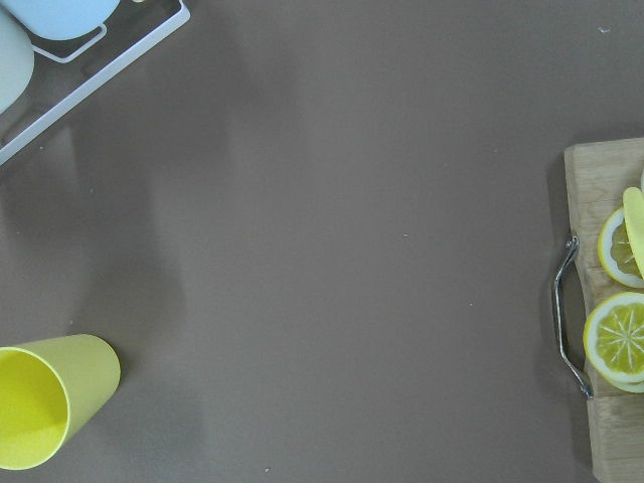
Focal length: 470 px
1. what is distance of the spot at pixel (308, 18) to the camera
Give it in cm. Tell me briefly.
The spot at pixel (308, 18) sits about 34.4 centimeters away.
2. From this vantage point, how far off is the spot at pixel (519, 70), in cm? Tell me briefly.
33.4 centimeters or so.
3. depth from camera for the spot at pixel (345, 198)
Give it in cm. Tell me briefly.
The camera is 34.5 centimeters from the spot at pixel (345, 198).
